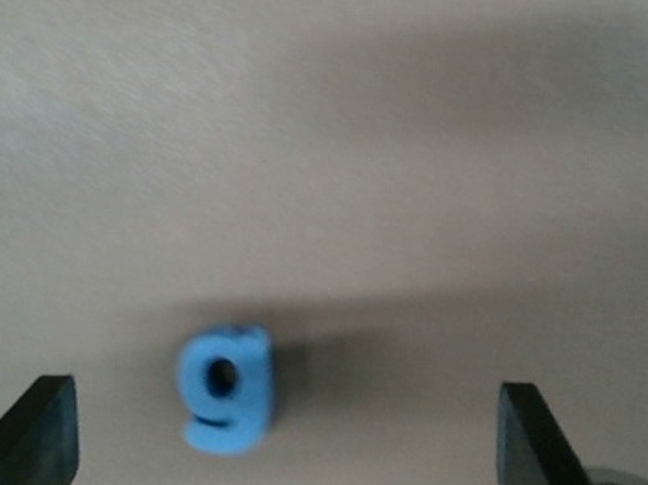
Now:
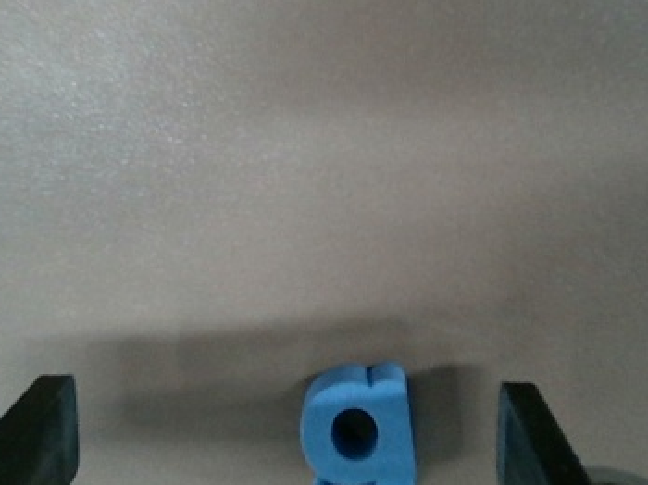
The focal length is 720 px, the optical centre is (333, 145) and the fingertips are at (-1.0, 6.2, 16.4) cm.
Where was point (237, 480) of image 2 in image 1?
[130, 412]
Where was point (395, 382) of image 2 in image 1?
[256, 339]
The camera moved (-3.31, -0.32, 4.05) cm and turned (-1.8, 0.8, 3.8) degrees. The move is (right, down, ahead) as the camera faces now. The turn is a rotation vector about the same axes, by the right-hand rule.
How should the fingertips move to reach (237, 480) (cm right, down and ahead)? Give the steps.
In image 1: (130, 412)
Lens distortion: small
Without the rotation = (130, 412) rotated by (1.8, -0.8, -3.8) degrees = (139, 401)
Parallax in x = 139 - 237 = -98 px
Pixels from centre = 139 - 333 = -194 px
Depth = (focal length × move right - pixels from centre × move ahead) / parallax = (720 × (-3.31) - (-194) × 4.05) / (-98) = (-2383.2 - (-785.7)) / (-98) = -1597.5 / (-98) = 16.3 cm
Right of the camera = (x - centre x) × depth / focal length = (237 - 333) × 16.3 / 720 = -2.2 cm
Down from the camera = (y - centre y) × depth / focal length = (480 - 145) × 16.3 / 720 = 7.6 cm
From the fingertips = (right, down, depth) - fingertips = (-2.2, 7.6, 16.3) - (-1.0, 6.2, 16.4) = (-1.2, 1.4, -0.1) cm
Between the fingers? maybe
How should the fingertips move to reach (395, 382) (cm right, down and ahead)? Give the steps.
In image 1: (256, 339)
Lens distortion: small
Without the rotation = (256, 339) rotated by (1.8, -0.8, -3.8) degrees = (259, 320)
Parallax in x = 259 - 395 = -136 px
Pixels from centre = 259 - 333 = -74 px
Depth = (focal length × move right - pixels from centre × move ahead) / parallax = (720 × (-3.31) - (-74) × 4.05) / (-136) = (-2383.2 - (-299.7)) / (-136) = -2083.5 / (-136) = 15.3 cm
Right of the camera = (x - centre x) × depth / focal length = (395 - 333) × 15.3 / 720 = 1.3 cm
Down from the camera = (y - centre y) × depth / focal length = (382 - 145) × 15.3 / 720 = 5.0 cm
From the fingertips = (right, down, depth) - fingertips = (1.3, 5.0, 15.3) - (-1.0, 6.2, 16.4) = (2.3, -1.2, -1.1) cm
Between the fingers? maybe
